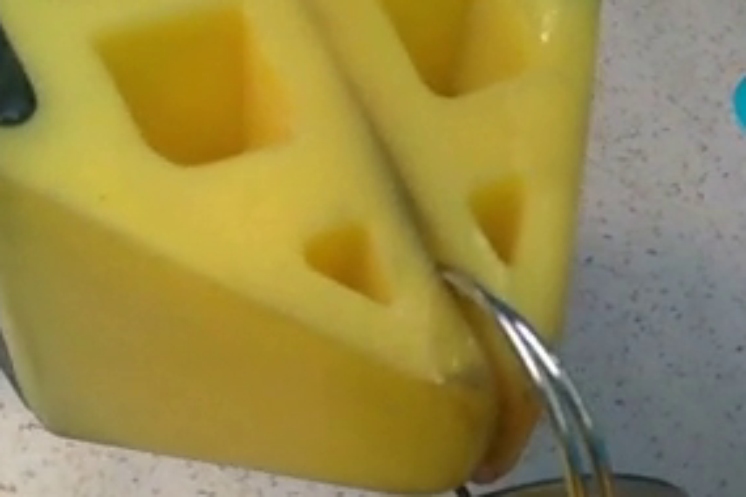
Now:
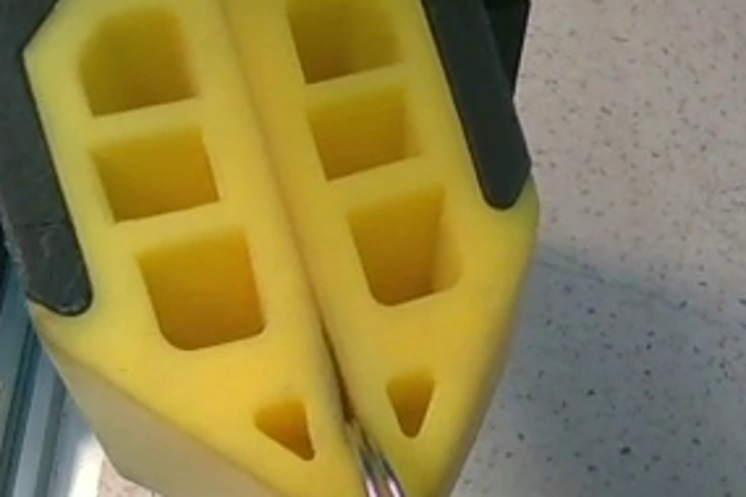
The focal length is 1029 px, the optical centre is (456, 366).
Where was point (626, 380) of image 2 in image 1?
hidden
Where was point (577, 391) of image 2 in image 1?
hidden
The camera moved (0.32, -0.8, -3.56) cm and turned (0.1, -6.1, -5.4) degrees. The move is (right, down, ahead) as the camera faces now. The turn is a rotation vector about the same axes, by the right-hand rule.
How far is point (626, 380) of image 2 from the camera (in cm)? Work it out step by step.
Match in image 1: hidden, so can't triangulate
Depth by eye ≈ 40.6 cm
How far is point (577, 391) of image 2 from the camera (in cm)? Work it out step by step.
Match in image 1: hidden, so can't triangulate
Depth by eye ≈ 40.0 cm
